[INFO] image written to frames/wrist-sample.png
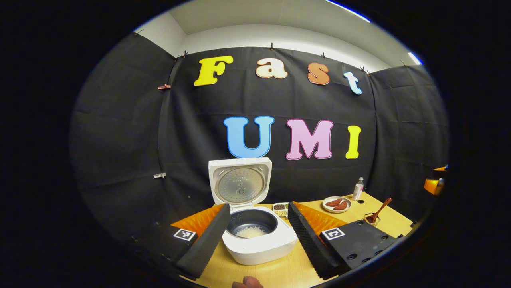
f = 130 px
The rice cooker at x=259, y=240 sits 26.8 centimeters from the camera.
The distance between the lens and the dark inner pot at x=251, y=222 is 47.4 centimeters.
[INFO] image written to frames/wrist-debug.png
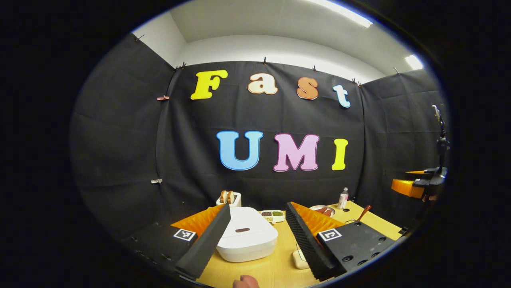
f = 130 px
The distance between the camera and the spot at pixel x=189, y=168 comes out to 86.0 centimeters.
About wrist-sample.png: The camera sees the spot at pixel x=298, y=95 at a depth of 77.2 centimeters.
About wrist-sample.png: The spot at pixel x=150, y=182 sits 61.1 centimeters from the camera.
